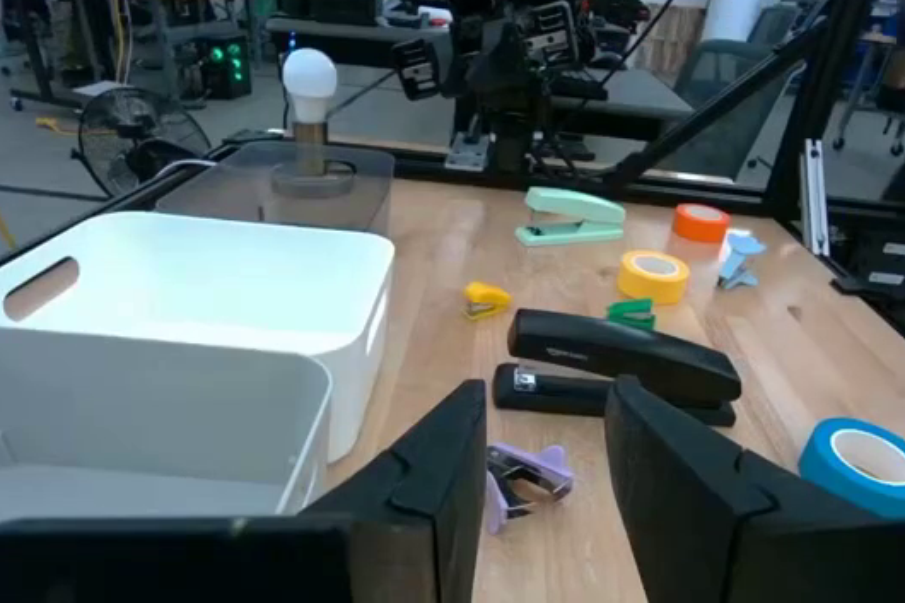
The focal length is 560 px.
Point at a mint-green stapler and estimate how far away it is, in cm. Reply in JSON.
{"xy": [598, 226], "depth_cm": 60.0}
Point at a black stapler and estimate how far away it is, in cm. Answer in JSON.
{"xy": [685, 371], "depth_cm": 33.5}
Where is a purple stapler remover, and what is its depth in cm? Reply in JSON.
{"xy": [514, 465], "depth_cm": 28.6}
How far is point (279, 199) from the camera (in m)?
0.53
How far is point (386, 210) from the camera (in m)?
0.51
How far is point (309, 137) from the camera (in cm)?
62.5
